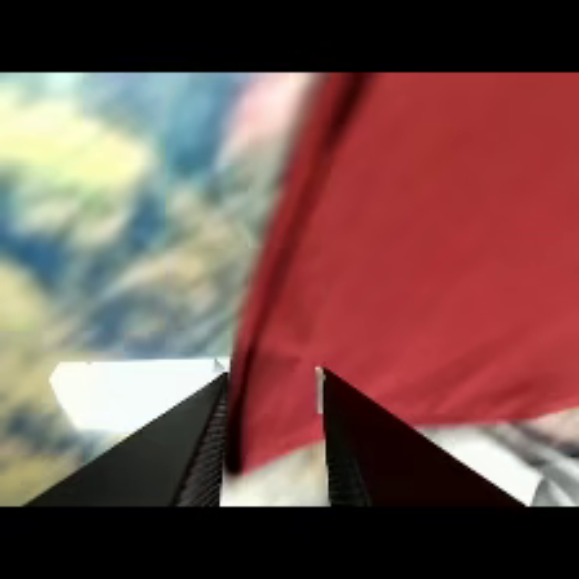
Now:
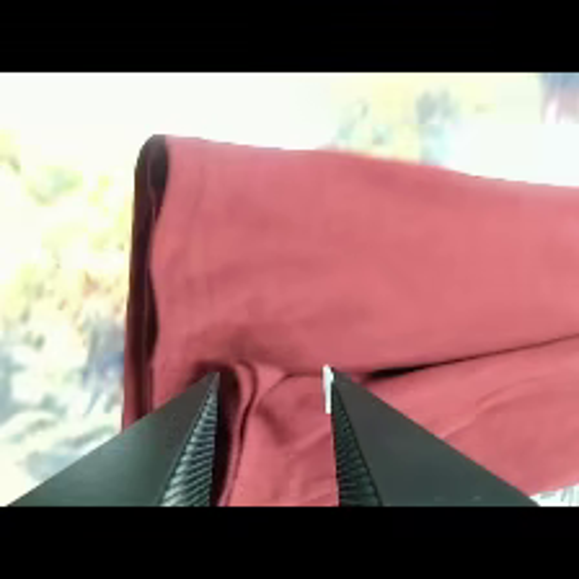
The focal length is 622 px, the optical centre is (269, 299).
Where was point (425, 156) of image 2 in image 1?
out of view
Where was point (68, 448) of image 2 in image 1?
out of view
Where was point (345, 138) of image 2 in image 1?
out of view
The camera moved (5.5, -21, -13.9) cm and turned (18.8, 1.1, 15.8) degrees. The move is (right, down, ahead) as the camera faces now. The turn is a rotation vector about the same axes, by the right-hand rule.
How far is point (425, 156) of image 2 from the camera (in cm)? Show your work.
In image 1: out of view, so can't triangulate
Depth by eye ≈ 30.9 cm
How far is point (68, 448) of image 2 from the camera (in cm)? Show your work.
In image 1: out of view, so can't triangulate
Depth by eye ≈ 23.9 cm
